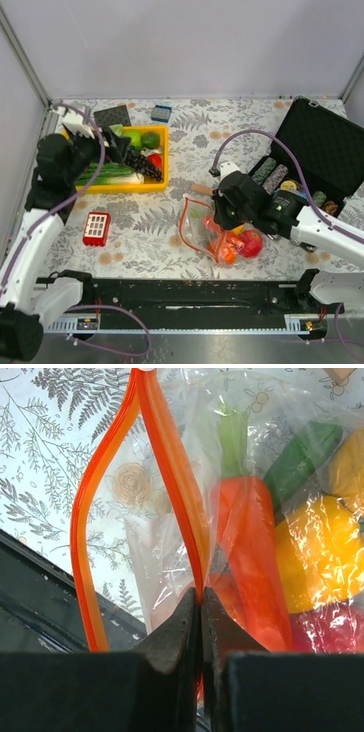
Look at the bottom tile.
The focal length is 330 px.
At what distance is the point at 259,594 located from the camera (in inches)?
7.69

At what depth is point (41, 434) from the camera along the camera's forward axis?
1.066 ft

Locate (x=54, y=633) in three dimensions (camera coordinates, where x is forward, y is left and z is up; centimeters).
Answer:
(35.9, 13.7, -8.9)

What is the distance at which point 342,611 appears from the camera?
20.7 centimetres

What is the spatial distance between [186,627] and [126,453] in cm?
24.1

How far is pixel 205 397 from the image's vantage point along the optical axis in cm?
25.4

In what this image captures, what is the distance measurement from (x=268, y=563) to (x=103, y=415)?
20.9cm

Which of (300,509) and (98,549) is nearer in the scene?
(300,509)

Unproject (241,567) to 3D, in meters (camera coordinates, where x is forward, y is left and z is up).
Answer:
(0.200, -0.037, -0.011)

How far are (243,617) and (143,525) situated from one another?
14.7 centimetres

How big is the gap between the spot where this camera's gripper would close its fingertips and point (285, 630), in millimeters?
77

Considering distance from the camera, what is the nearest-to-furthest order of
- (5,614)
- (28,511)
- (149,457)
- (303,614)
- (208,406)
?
(303,614) → (208,406) → (149,457) → (28,511) → (5,614)

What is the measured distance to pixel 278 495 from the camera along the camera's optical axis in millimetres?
219

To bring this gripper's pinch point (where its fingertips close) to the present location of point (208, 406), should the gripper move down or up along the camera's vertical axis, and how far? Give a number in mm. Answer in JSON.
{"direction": "up", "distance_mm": 130}

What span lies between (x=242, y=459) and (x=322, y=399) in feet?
0.278

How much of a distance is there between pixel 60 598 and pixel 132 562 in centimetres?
9.6

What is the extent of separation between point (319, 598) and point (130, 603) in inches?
7.32

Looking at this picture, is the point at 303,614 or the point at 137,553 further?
the point at 137,553

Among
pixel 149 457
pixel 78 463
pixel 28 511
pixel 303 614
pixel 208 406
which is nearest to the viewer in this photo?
pixel 303 614

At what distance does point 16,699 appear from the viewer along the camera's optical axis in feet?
0.105

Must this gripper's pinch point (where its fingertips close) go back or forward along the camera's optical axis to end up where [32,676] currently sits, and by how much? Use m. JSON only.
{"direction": "back", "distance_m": 0.115}

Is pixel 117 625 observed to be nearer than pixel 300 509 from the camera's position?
No

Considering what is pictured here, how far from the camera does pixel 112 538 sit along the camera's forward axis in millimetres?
322

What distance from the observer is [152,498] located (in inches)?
11.96

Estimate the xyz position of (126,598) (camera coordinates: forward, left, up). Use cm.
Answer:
(32.9, 5.5, -4.8)

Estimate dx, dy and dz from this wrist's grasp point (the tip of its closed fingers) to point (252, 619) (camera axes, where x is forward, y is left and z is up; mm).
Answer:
(45, -34, -22)

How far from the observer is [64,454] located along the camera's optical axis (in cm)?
32.2
